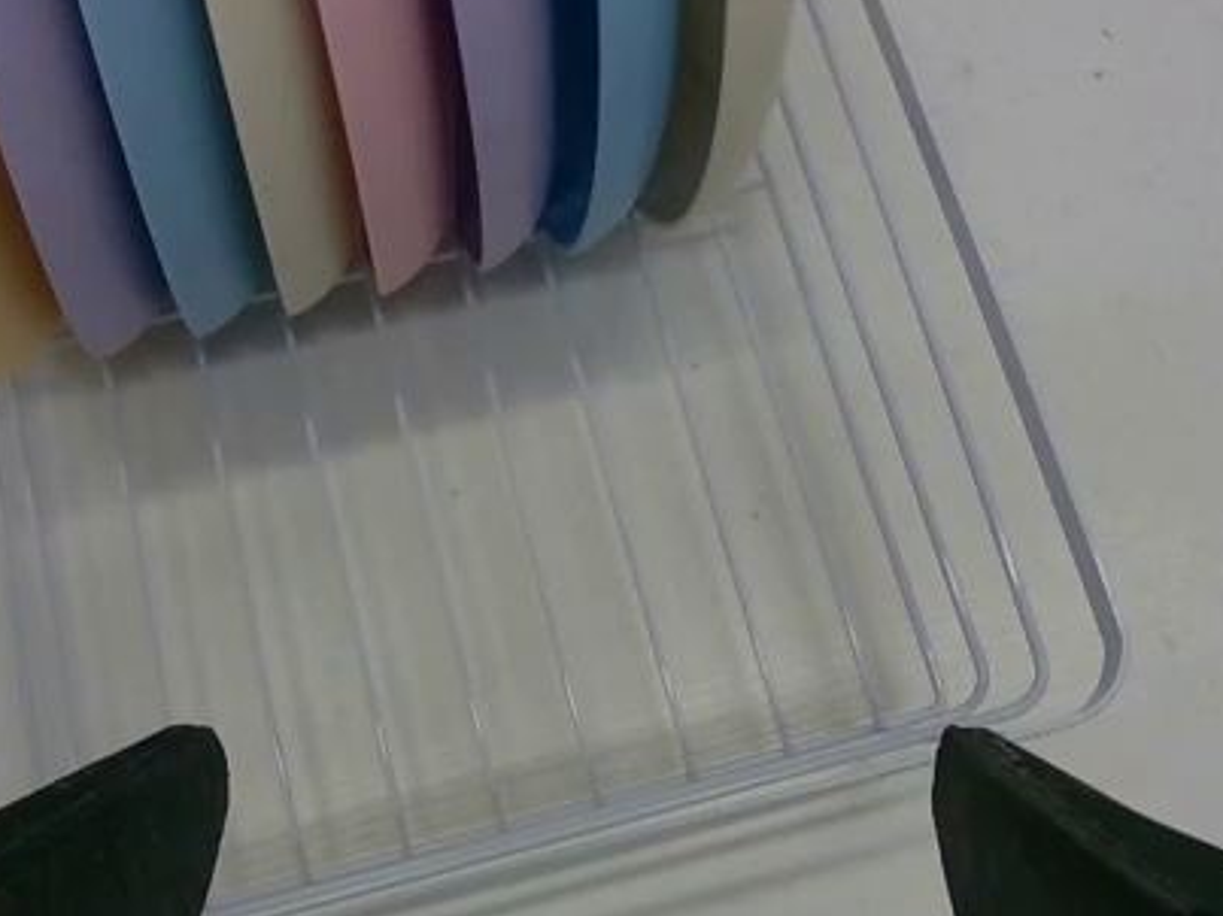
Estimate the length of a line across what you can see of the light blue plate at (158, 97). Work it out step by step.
Physical size ≈ 2.4 cm
Endpoints: (111, 111), (219, 81)
Size in the image = √((219 − 111)² + (111 − 81)²) = 112 px
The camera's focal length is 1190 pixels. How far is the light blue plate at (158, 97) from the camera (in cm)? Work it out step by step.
Depth = focal length × physical size ÷ size in the image = 1190 × 2.4 ÷ 112 = 25.5 cm
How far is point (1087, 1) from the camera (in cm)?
45.4
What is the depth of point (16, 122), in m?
0.25
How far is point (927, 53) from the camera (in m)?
0.45
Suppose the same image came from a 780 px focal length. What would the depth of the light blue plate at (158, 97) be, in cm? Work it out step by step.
Depth = focal length × physical size ÷ size in the image = 780 × 2.4 ÷ 112 = 16.7 cm
